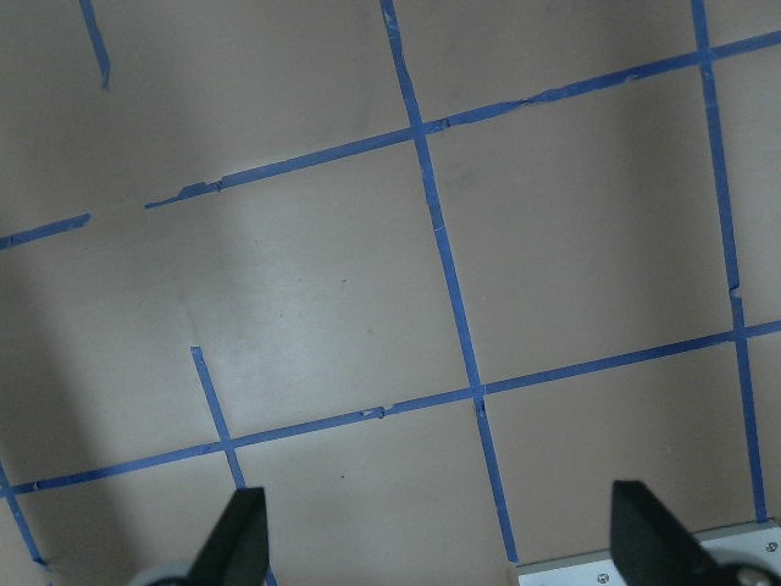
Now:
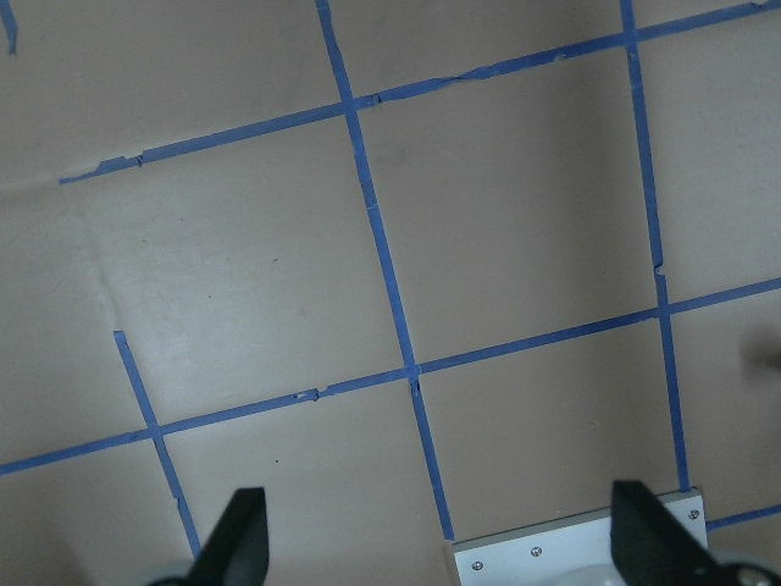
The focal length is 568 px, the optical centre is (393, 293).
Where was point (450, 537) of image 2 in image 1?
[514, 559]
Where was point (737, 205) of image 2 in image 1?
out of view
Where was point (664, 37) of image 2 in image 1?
[740, 55]
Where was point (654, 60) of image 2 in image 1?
[730, 78]
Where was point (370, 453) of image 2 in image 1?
[434, 472]
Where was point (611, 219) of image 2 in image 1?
[684, 240]
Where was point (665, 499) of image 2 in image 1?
[741, 530]
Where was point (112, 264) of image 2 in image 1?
[192, 284]
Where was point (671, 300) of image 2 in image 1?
[748, 323]
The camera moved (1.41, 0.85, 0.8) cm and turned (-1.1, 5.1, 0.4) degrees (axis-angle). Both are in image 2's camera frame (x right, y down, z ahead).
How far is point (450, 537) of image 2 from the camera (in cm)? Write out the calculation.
Match in image 1: (514, 559)
Lens distortion: small
Without the rotation = (514, 559) rotated by (1.1, -5.1, -0.4) degrees = (463, 541)
Parallax in x = 463 − 450 = 13 px
Pixels from centre = 463 − 393 = 70 px
Depth = (focal length × move right − pixels from centre × move ahead) / parallax = (568 × 1.41 − 70 × 0.8) / 13 = (800.88 − 56) / 13 = 744.88 / 13 = 57.3 cm
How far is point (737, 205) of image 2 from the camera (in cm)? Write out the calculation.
Match in image 1: out of view, so can't triangulate
Estimated depth ≈ 49.9 cm
